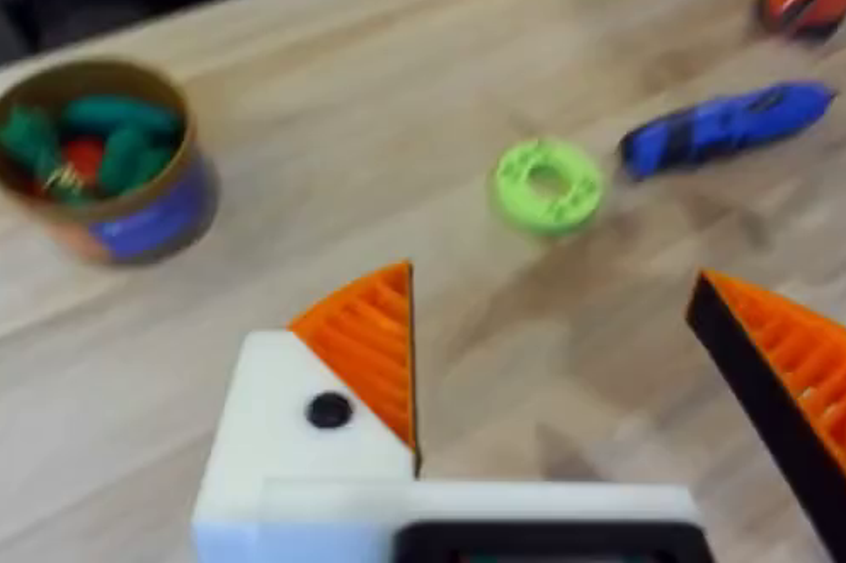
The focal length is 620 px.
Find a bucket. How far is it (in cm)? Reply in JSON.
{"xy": [133, 228], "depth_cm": 42.1}
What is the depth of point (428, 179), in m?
0.530
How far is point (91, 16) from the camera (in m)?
1.030
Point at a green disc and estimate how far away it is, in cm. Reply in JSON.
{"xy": [548, 182], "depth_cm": 53.1}
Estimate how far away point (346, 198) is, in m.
0.517
